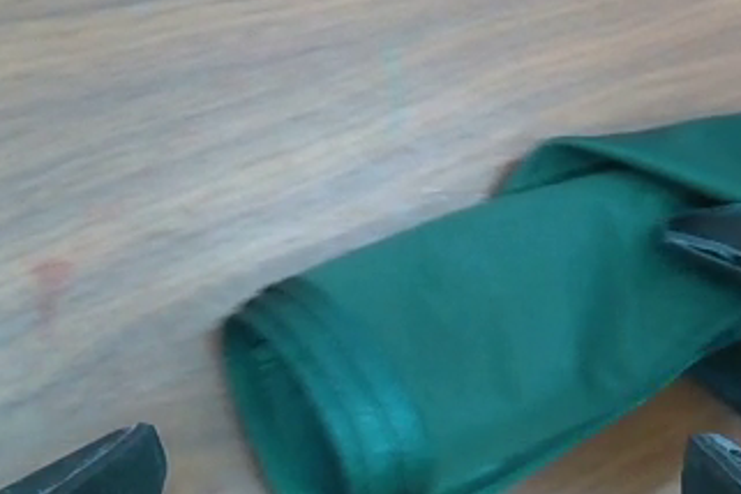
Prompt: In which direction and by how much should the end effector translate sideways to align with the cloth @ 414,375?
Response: left 0.2 in

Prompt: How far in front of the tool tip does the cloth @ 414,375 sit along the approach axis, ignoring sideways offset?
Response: 2.7 in

